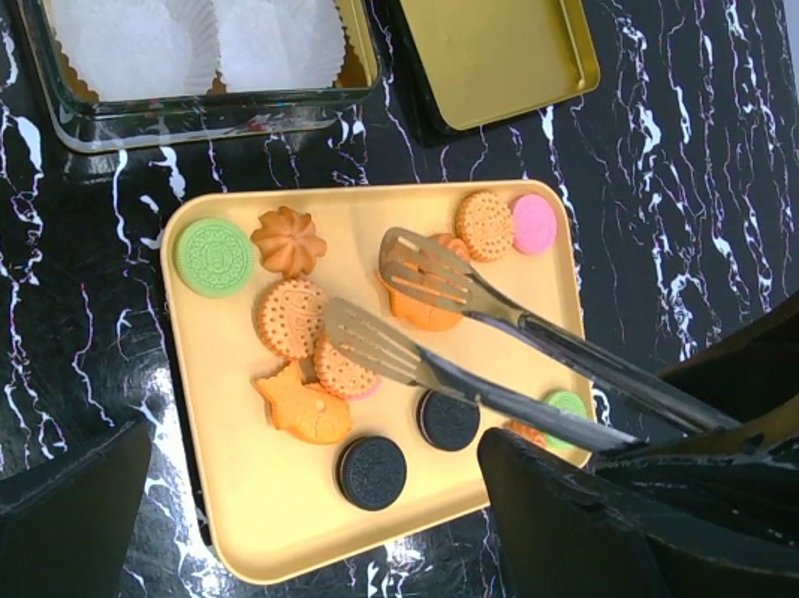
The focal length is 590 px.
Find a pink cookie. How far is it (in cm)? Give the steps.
Pixel: (534, 217)
Opposite edges: (532, 194), (537, 252)
Size in the image = √((537 − 532)² + (252 − 194)²) = 58 px
Physical size ≈ 4.3 cm
Depth = focal length × physical size / size in the image = 590 × 4.3 / 58 = 43.7 cm
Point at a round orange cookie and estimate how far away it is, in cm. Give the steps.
Pixel: (292, 307)
Opposite edges: (277, 355), (302, 280)
Size in the image = √((302 − 277)² + (355 − 280)²) = 79 px
Physical size ≈ 4.7 cm
Depth = focal length × physical size / size in the image = 590 × 4.7 / 79 = 35.1 cm
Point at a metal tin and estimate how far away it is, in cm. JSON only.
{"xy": [89, 126], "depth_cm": 28.1}
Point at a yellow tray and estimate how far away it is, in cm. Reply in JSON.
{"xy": [282, 519], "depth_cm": 34.4}
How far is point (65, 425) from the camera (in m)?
0.296
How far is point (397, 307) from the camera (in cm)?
37.4
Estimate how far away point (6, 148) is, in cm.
28.7
